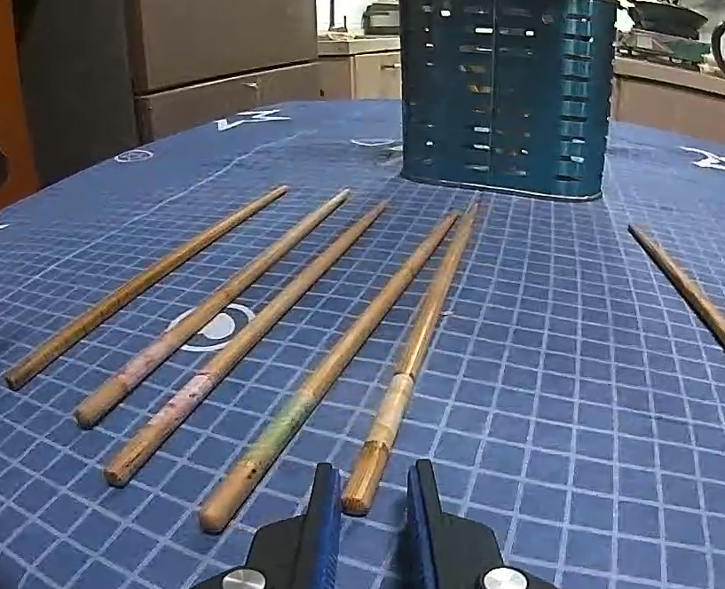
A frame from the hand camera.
Please identify which of the spot at (12,259) and the spot at (31,373) is nearest the camera. Answer in a sentence.

The spot at (12,259) and the spot at (31,373) differ in depth, and the closer of them is the spot at (31,373).

Please identify which of the spot at (54,142) and the spot at (138,339) is nearest the camera. Answer in a sentence.

The spot at (54,142) and the spot at (138,339) differ in depth, and the closer of them is the spot at (138,339).

Please identify which of the spot at (57,253) and the spot at (54,420) is nearest the camera. Answer in a sentence.

The spot at (57,253) and the spot at (54,420) differ in depth, and the closer of them is the spot at (54,420).

What is the distance between the camera and the spot at (250,575)? Answer in cm. Answer in a sentence.

Along the camera's viewing axis, the spot at (250,575) is 7.6cm out.

